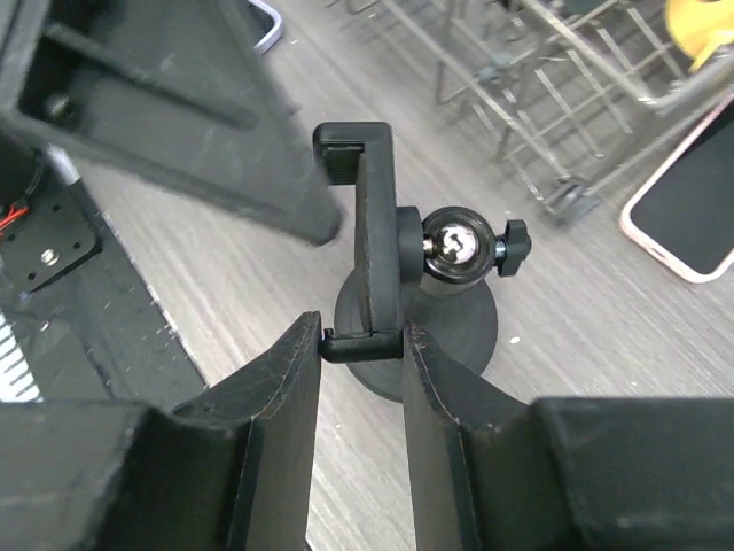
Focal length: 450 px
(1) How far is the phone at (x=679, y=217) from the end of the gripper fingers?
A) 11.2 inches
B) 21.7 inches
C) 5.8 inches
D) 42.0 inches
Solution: A
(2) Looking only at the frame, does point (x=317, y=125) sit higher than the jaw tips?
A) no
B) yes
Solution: B
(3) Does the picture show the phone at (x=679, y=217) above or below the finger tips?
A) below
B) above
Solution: B
